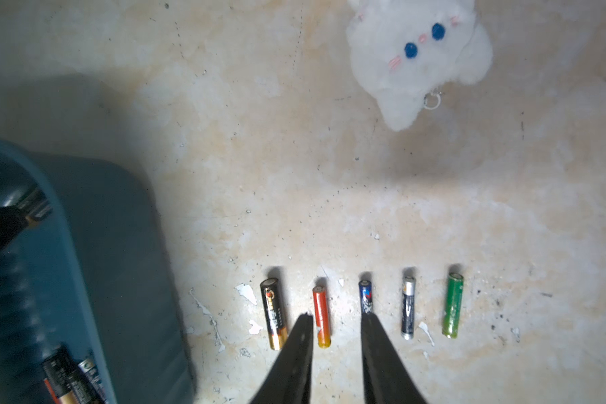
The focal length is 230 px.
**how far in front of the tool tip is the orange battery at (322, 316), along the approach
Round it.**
5 cm

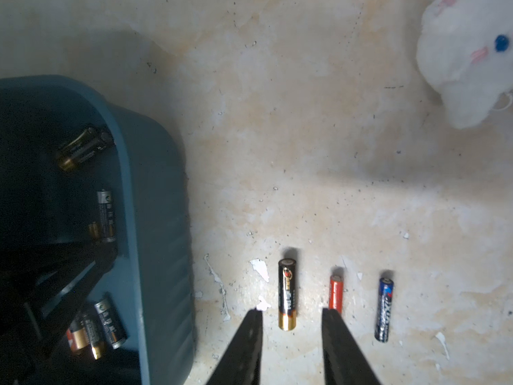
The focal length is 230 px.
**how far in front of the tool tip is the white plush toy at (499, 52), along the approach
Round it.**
7 cm

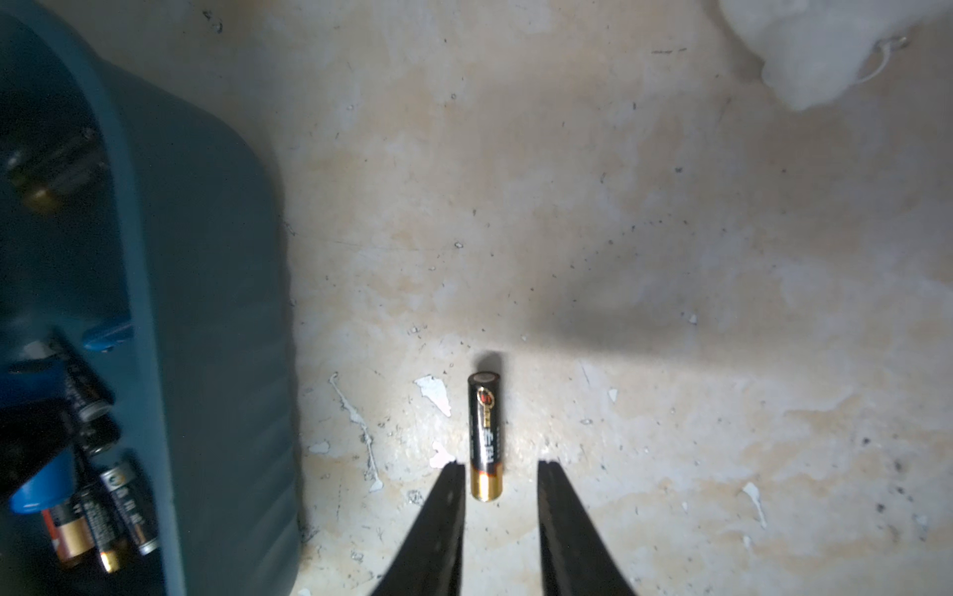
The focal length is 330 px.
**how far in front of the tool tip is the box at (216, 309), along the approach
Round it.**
3 cm

